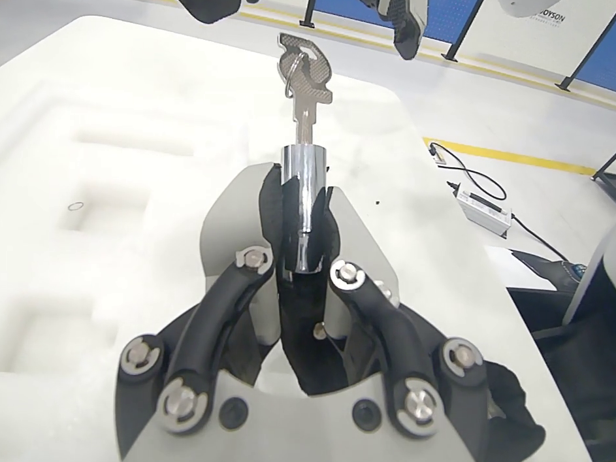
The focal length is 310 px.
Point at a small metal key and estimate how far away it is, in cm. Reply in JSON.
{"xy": [304, 66], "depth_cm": 12.8}
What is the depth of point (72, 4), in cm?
205.4
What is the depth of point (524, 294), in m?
0.618
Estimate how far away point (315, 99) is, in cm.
12.9
